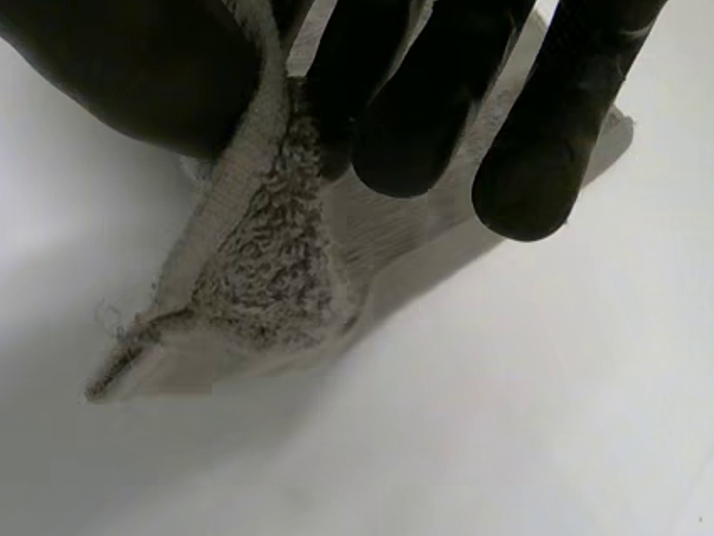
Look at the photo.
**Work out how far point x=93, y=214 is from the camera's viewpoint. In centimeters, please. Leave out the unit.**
23.6

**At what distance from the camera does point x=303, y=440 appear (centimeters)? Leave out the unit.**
24.7

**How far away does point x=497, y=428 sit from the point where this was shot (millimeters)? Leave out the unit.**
292

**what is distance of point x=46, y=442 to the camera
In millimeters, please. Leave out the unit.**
207

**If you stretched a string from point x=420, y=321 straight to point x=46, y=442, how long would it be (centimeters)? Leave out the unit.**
15.4

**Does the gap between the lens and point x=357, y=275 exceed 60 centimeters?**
Nope

